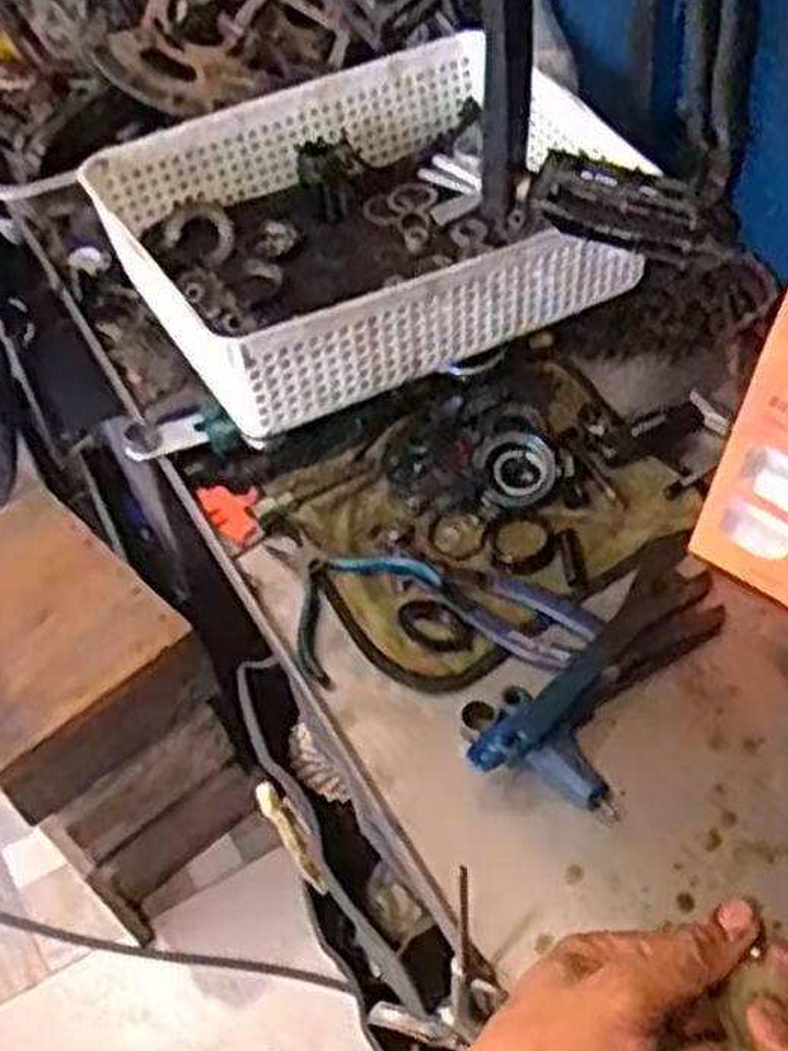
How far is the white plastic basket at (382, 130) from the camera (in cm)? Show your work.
Edges: (145, 306), (604, 122)
Actual span ≈ 34.4 cm
Span in pixels = √((604 - 145)² + (306 - 122)²) = 495 px
Focal length ≈ 1180 px
Distance = focal length · actual span / span in pixels = 1180 · 34.4 / 495 = 82.0 cm
